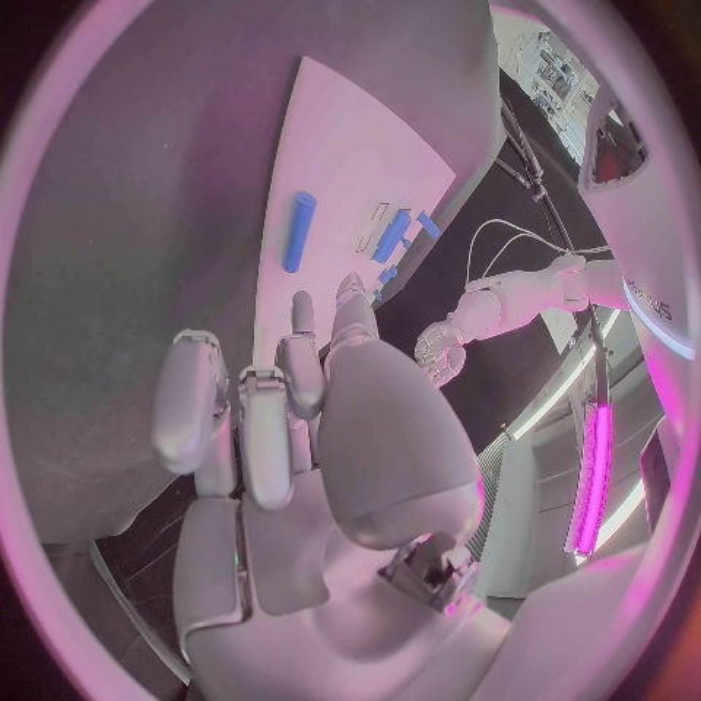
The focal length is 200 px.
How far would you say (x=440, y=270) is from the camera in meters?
0.783

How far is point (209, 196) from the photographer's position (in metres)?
0.072

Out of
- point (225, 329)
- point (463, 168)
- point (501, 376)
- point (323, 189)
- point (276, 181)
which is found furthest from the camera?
point (501, 376)

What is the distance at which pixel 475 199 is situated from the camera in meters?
0.572

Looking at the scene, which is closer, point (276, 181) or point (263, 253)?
point (276, 181)

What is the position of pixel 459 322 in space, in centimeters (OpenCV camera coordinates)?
(26.3, -5.0, 40.0)

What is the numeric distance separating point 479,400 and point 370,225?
48.31 inches

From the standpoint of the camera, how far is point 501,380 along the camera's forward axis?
953 millimetres

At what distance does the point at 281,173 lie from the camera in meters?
0.091

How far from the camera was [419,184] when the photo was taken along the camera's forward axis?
8.74 inches

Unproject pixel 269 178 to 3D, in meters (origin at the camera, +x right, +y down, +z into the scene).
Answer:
(-0.043, -0.080, 0.093)

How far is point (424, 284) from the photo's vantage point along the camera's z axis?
85.4cm

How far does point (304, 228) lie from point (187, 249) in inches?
2.86

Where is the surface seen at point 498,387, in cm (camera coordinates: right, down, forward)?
(94.2, 18.8, 96.7)

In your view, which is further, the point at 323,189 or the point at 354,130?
the point at 323,189

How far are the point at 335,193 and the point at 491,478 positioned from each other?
6.882 ft

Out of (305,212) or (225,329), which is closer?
(305,212)

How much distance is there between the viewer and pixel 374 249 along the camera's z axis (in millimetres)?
231

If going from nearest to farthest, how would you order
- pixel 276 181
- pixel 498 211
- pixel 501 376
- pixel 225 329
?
pixel 276 181 < pixel 225 329 < pixel 498 211 < pixel 501 376

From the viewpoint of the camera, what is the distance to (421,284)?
875 millimetres

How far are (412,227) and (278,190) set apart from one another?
28.8 cm

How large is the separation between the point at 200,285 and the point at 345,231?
0.139 meters

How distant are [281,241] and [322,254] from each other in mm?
59
